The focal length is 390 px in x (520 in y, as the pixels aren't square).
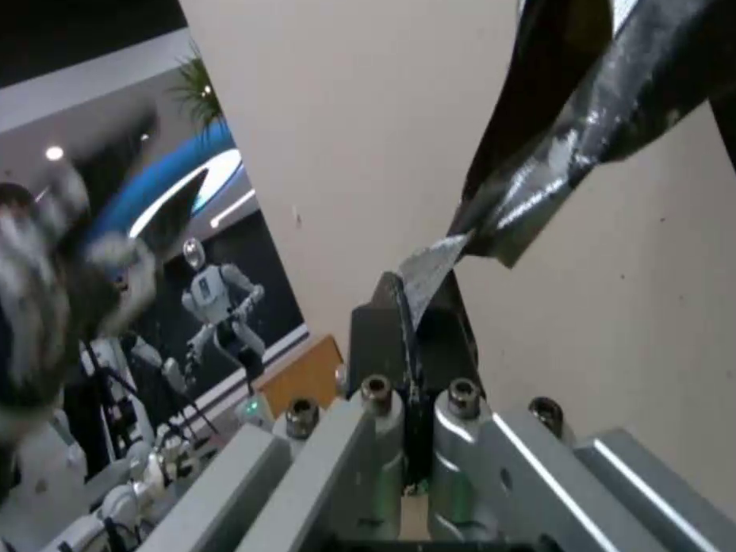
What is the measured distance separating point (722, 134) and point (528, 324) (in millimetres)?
335

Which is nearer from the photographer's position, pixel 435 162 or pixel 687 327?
pixel 687 327

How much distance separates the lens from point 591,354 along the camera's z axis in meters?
0.506

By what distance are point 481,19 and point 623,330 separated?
1.067 feet

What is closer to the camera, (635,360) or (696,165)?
(696,165)

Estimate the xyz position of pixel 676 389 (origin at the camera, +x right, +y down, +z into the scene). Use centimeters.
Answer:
(34.8, 9.6, 42.3)

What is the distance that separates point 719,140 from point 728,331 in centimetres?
14.4

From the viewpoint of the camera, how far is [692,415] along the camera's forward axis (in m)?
0.420

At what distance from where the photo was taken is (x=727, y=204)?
322mm

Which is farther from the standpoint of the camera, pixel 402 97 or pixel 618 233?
pixel 402 97

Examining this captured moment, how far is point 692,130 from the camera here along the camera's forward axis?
12.67 inches

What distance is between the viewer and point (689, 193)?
342 mm

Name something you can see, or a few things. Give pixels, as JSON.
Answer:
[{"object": "bag", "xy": [561, 157]}]

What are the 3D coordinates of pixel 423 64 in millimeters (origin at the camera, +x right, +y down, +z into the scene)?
(82, -232, 559)

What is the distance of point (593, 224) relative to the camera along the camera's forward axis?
432 mm

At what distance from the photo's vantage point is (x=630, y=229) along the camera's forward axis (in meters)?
0.400

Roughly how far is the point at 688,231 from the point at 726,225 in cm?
2.9

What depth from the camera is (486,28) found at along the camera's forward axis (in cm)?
45.1
